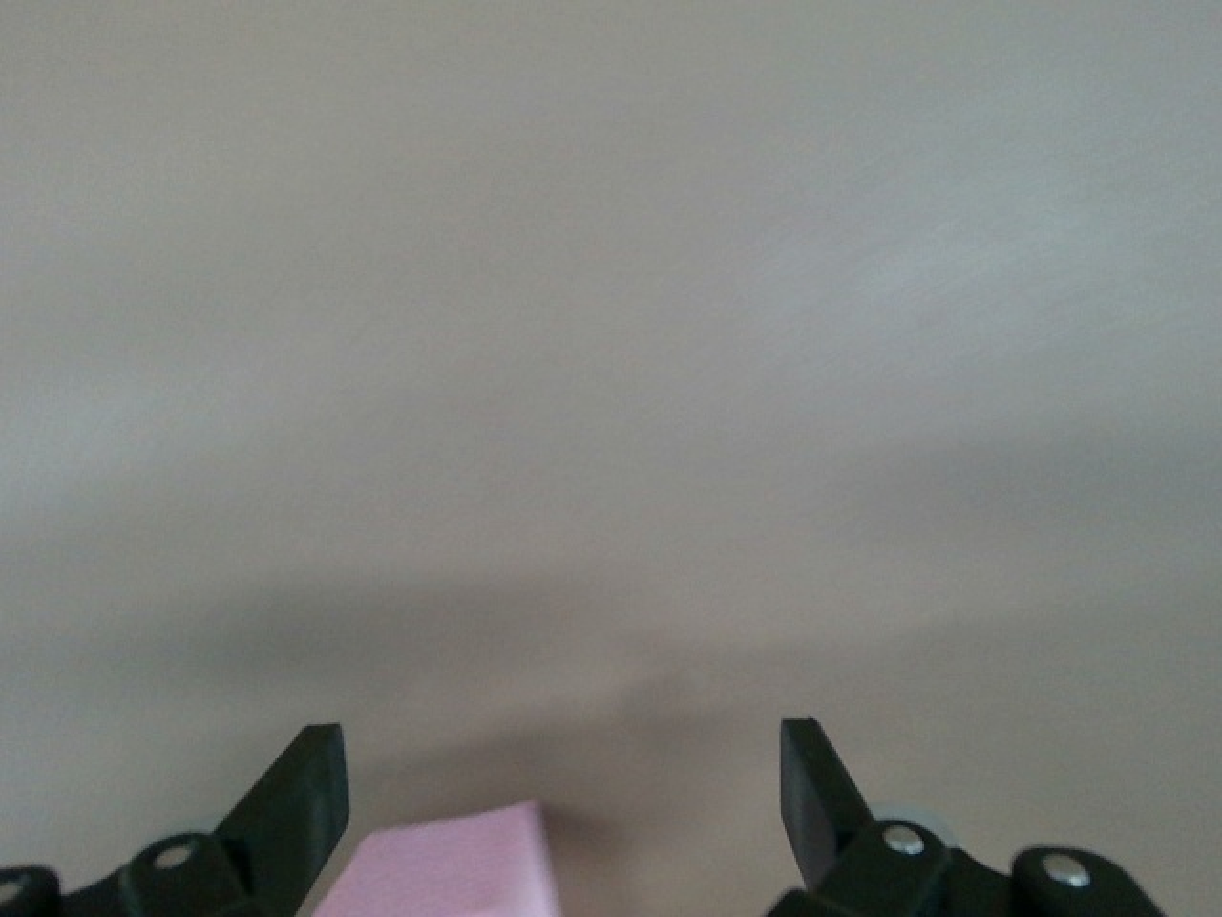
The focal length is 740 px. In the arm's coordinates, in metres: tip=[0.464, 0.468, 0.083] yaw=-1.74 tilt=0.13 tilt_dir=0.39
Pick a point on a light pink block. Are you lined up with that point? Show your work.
Light pink block: at (478, 864)
Going straight down, the gripper lands at: (599, 635)
Offset right in the picture ≈ -0.037 m
Offset up in the picture ≈ -0.065 m
Picture right, in the arm's axes = (cos(yaw), sin(yaw)) = (cos(-1.74), sin(-1.74)) = (-0.168, -0.986)
Picture up, in the arm's axes = (-sin(yaw), cos(yaw)) = (0.986, -0.168)
Move = offset right × picture right + offset up × picture up = -0.037 × (-0.168, -0.986) + (-0.065) × (0.986, -0.168) = (-0.058, 0.047) m
Goal = tip + move = (0.464, 0.468) + (-0.058, 0.047) = (0.406, 0.515) m
Distance to move = √((-0.058)² + 0.047²) = 0.075 m
Lined up (within 0.02 m)? 0.075 ≥ 0.02, so no
